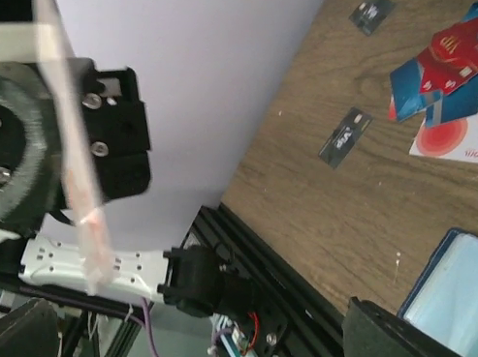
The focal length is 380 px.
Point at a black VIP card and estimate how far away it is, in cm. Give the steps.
Position in the image: (357, 121)
Edge pixels: (326, 161), (363, 112)
Apparent span = √((363 - 326)² + (161 - 112)²) = 61 px
Real span ≈ 8.4 cm
Distance = focal length · real span / apparent span = 380 · 8.4 / 61 = 52.3 cm
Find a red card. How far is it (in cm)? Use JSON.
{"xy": [454, 58], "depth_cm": 42.2}
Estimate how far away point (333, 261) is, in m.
0.47
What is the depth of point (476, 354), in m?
0.29
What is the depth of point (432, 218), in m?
0.38
